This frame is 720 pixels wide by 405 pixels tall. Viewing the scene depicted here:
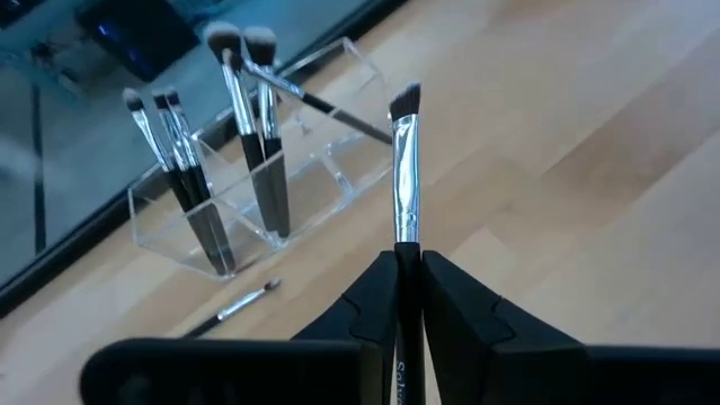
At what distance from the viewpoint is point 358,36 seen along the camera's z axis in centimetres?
37.7

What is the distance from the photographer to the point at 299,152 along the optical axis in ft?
1.048

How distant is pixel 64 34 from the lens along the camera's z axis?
2.578 metres

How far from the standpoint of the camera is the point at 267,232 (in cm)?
27.9

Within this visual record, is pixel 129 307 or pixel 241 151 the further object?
pixel 241 151

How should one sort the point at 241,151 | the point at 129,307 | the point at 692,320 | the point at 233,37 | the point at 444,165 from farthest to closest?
the point at 241,151
the point at 129,307
the point at 444,165
the point at 233,37
the point at 692,320

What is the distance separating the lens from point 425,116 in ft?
0.956

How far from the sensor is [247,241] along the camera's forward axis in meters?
0.289

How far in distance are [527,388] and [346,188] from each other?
0.803 ft

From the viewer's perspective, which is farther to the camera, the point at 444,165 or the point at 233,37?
the point at 444,165

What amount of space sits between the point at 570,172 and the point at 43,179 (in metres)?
2.789

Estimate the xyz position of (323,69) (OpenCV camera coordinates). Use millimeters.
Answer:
(-37, -135, 371)

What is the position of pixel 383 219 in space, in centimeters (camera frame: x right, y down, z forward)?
(1.7, 1.2, 25.7)

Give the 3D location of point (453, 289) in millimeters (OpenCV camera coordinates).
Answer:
(20, 19, 77)

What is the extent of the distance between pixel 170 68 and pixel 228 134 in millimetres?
2537

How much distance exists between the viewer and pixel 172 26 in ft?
7.803

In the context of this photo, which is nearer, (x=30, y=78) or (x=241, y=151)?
(x=241, y=151)

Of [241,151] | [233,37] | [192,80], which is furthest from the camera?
[192,80]

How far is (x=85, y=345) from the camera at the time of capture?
294mm

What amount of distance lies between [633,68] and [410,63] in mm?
168

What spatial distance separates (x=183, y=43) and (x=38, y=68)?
3.384 ft

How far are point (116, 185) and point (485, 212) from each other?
6.932 feet

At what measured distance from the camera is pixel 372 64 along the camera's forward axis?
348 millimetres
